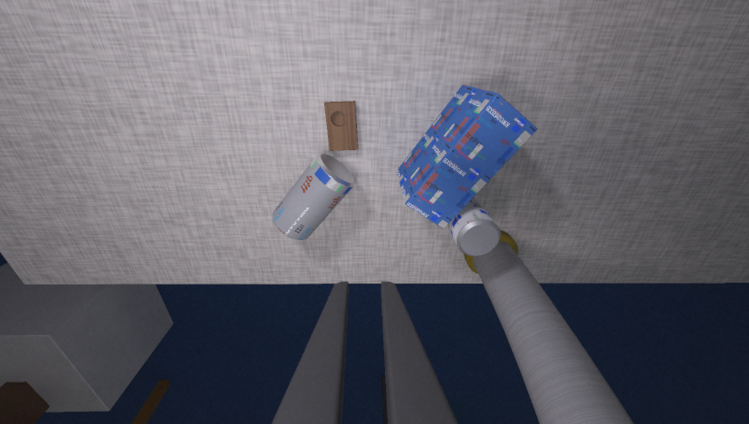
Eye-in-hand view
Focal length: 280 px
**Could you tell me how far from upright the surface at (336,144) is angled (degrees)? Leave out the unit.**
90

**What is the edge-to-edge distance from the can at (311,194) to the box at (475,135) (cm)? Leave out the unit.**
6

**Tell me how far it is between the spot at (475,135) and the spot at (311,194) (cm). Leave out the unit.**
22

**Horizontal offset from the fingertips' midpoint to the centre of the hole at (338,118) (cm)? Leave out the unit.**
5

